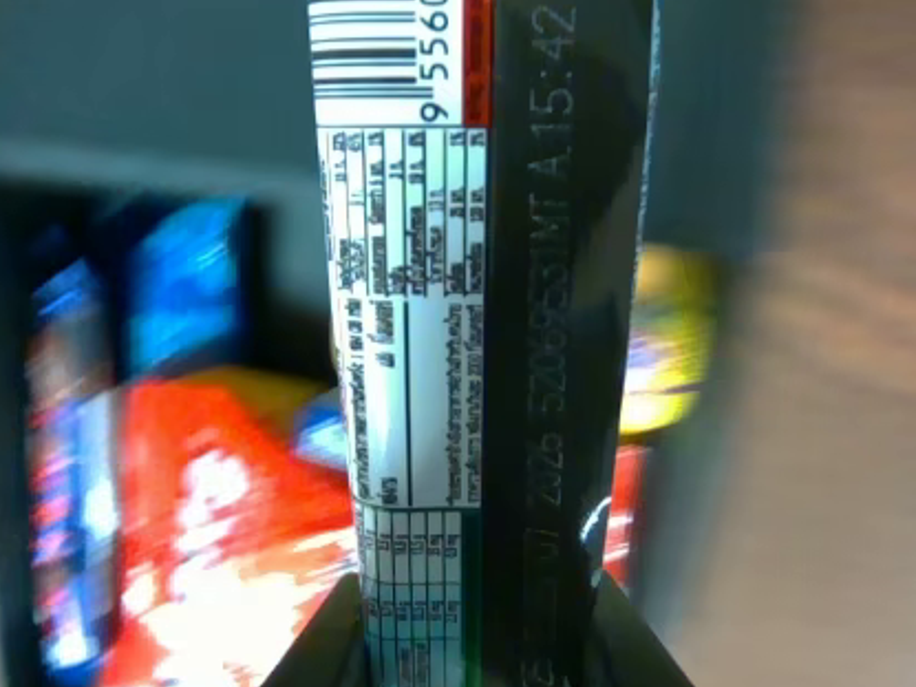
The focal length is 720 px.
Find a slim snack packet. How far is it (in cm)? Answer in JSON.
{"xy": [477, 157], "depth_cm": 5.9}
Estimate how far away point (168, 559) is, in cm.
21.4
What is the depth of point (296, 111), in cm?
16.4
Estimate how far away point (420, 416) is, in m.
0.066
